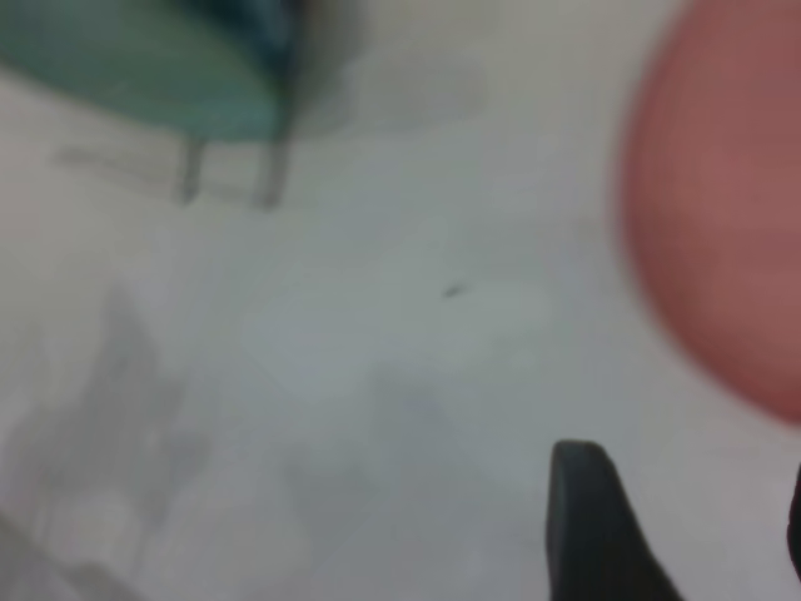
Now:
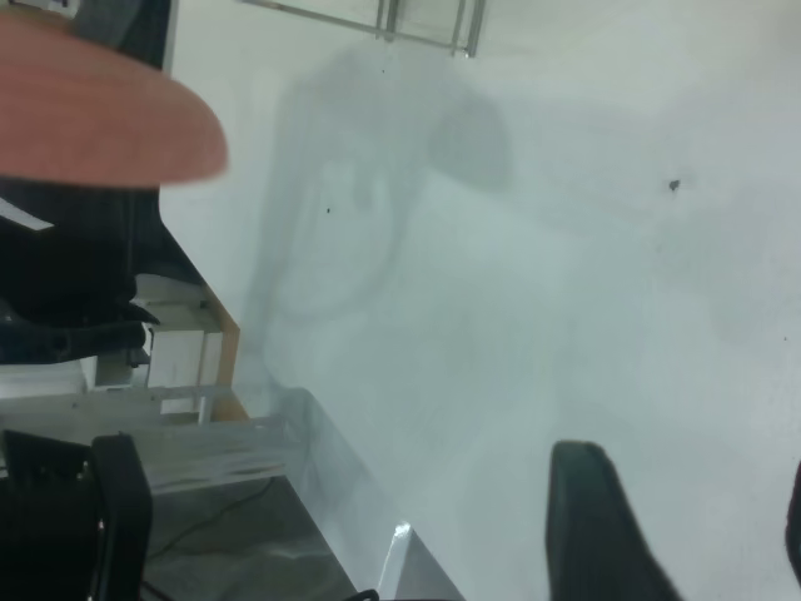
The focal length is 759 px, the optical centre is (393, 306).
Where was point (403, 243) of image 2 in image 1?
[205, 379]
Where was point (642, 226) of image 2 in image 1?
[425, 328]
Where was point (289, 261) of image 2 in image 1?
[69, 421]
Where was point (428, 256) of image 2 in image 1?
[233, 386]
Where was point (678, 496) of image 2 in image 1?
[481, 541]
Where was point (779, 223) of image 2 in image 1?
[523, 310]
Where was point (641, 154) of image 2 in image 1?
[417, 274]
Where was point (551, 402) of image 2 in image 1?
[363, 491]
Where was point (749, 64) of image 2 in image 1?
[486, 204]
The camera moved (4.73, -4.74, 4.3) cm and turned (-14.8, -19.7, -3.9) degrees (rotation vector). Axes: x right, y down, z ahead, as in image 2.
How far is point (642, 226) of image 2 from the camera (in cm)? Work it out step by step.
In image 1: (425, 328)
Lens distortion: small
With the camera's turn undone = (425, 328) rotated by (14.8, 19.7, 3.9) degrees = (713, 133)
Parallax in y = 133 - 226 = -93 px
Pixels from centre = 133 - 306 = -173 px
Depth = (focal length * move down - pixels from centre * move ahead) / parallax = (759 * (-4.74) - (-173) * 4.3) / (-93) = (-3597.66 - (-743.9)) / (-93) = -2853.76 / (-93) = 30.7 cm
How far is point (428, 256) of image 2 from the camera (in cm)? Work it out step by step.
In image 1: (233, 386)
Lens distortion: small
With the camera's turn undone = (233, 386) rotated by (14.8, 19.7, 3.9) degrees = (500, 185)
Parallax in x = 500 - 428 = 72 px
Pixels from centre = 500 - 393 = 107 px
Depth = (focal length * move right - pixels from centre * move ahead) / parallax = (759 * 4.73 - 107 * 4.3) / 72 = (3590.07 - 460.1) / 72 = 3129.97 / 72 = 43.5 cm
